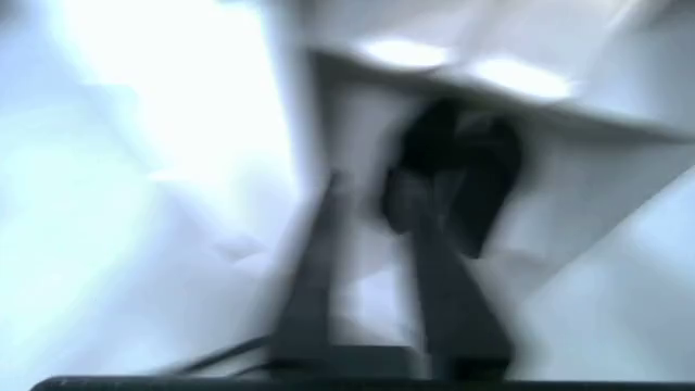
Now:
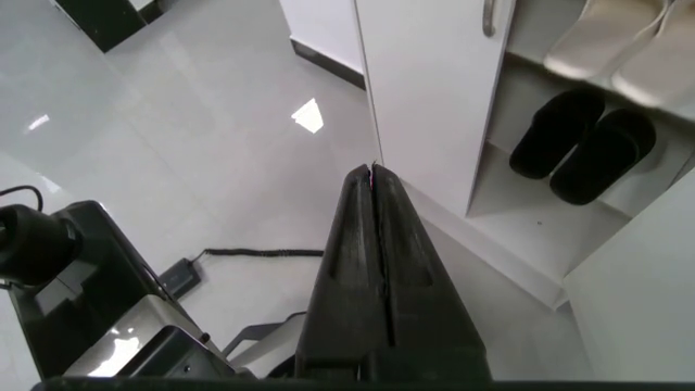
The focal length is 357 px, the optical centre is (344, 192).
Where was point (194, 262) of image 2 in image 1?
out of view
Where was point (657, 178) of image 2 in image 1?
[554, 207]
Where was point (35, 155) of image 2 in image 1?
out of view
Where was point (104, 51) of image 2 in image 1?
out of view
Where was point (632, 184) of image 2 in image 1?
[528, 221]
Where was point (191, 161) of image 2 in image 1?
out of view
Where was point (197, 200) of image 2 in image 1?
out of view
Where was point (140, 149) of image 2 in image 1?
out of view
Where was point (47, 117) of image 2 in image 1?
out of view
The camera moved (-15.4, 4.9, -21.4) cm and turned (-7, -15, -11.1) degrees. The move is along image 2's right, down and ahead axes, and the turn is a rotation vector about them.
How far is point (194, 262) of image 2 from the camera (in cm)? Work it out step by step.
In image 1: out of view, so can't triangulate
Depth by eye ≈ 107.6 cm
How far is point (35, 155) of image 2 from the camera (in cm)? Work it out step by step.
In image 1: out of view, so can't triangulate
Depth by eye ≈ 145.2 cm
